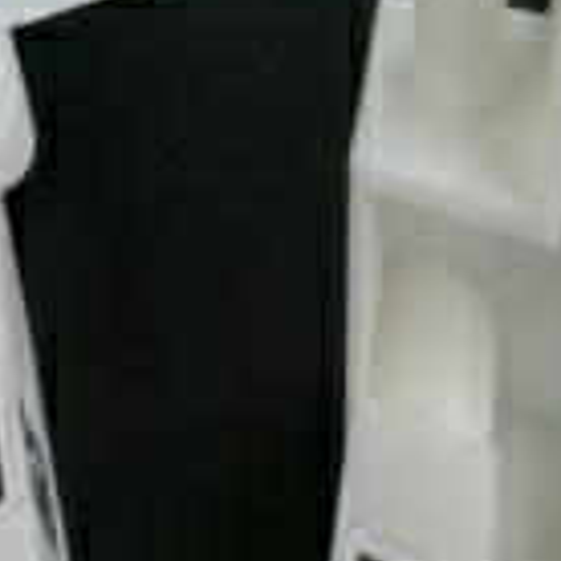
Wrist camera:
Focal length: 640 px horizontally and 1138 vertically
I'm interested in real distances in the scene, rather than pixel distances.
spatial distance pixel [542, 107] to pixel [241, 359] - 9.6 cm
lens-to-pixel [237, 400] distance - 17.8 cm
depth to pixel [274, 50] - 23.3 cm
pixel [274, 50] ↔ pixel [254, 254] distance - 5.5 cm
